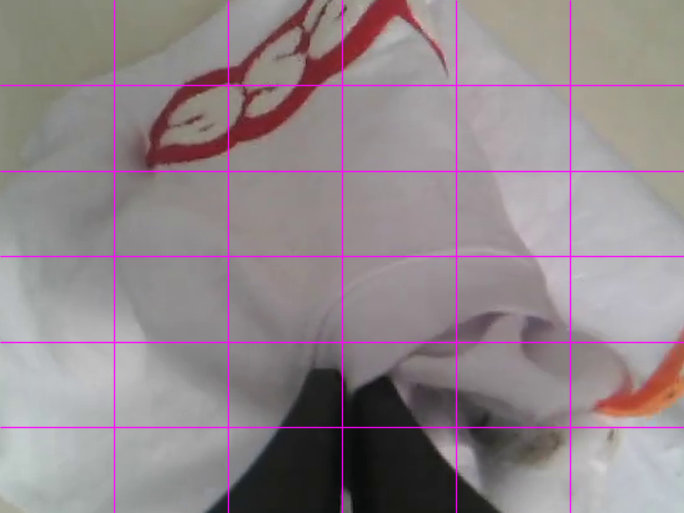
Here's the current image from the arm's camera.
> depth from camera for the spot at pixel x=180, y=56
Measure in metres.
0.280m.
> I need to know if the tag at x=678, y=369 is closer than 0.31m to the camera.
Yes.
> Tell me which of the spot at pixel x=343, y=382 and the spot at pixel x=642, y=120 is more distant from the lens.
The spot at pixel x=642, y=120.
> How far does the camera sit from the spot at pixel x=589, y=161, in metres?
0.244m.
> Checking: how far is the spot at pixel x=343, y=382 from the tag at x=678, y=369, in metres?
0.151m.
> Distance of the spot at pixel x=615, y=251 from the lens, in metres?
0.229m.
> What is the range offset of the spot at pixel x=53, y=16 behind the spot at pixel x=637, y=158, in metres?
0.112m.
